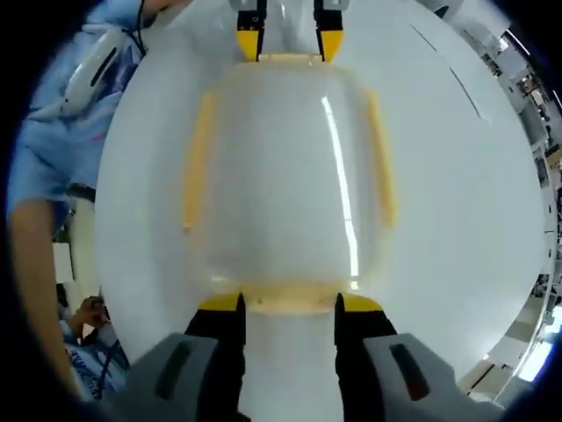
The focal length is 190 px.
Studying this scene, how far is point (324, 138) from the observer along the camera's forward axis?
0.131 meters

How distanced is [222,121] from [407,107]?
7.09 inches

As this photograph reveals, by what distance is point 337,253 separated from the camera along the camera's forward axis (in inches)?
4.82

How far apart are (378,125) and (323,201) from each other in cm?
8.7

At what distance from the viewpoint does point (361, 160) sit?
0.427 feet

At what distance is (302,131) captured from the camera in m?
0.131

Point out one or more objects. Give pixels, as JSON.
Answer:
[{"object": "clear lid", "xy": [283, 167]}]

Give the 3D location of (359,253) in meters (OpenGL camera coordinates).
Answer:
(0.048, -0.028, -0.123)

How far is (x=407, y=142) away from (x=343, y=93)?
0.072 m

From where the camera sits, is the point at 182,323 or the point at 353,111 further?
the point at 353,111

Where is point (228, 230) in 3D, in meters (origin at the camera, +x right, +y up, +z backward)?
(-0.043, -0.011, -0.122)

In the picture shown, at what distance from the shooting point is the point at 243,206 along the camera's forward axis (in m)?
0.124

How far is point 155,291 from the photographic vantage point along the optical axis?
114 millimetres

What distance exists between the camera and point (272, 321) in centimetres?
11.6

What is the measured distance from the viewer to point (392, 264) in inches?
4.83

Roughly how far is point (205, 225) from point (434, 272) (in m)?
0.194

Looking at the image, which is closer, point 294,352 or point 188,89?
point 294,352
